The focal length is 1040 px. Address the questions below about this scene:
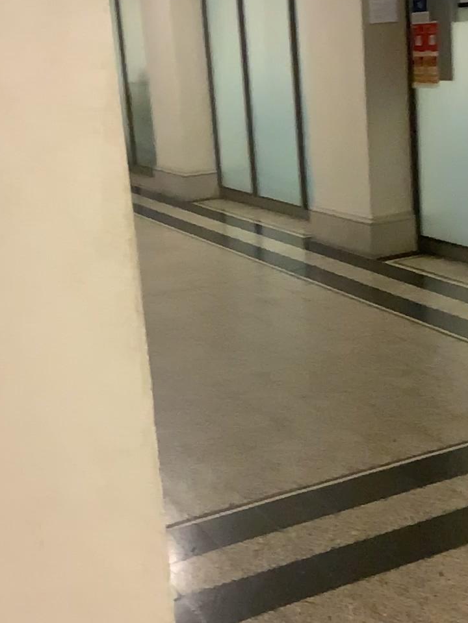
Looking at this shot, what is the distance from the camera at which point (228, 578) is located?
2.98 metres

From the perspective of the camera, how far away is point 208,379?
4703 mm

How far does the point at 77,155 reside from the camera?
4.78 feet

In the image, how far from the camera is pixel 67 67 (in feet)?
4.68

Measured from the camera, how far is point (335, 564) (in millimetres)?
2996

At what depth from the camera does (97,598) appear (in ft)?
5.28

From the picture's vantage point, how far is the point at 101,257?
1494 millimetres

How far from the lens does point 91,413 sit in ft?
5.06

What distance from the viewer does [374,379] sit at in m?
4.53
